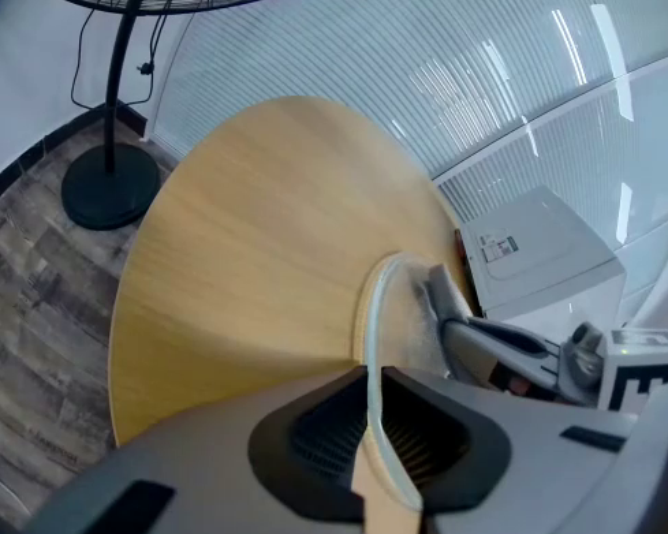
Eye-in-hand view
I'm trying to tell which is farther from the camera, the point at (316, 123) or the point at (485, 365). The point at (316, 123)
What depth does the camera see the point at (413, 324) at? 15.8 centimetres
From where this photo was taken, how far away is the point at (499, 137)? 48.9 centimetres
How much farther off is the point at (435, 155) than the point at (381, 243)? 42.4 centimetres
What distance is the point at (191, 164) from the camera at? 9.0 centimetres
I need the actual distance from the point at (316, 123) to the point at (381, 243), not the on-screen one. 15.0 centimetres
